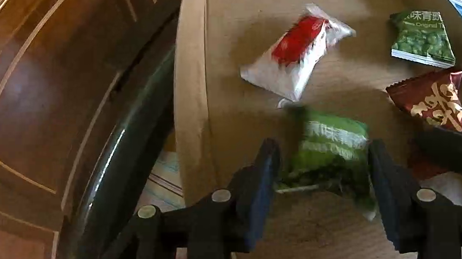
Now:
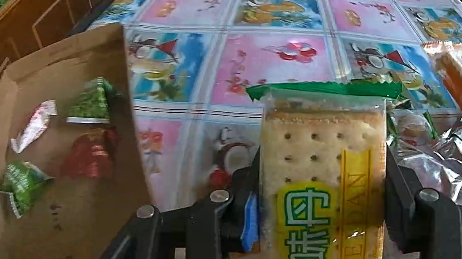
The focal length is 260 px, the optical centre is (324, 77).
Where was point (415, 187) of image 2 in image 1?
on the gripper
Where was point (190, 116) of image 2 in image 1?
out of view
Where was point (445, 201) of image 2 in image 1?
on the gripper
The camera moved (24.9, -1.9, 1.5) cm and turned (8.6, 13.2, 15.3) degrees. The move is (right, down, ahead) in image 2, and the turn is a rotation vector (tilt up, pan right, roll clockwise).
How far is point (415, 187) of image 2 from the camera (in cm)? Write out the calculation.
Same point in image 1: it moves with the camera, so can't triangulate
Depth by eye ~ 8.1 cm
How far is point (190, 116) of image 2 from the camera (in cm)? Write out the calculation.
Same point in image 1: out of view, so can't triangulate
Depth by eye ~ 21.8 cm
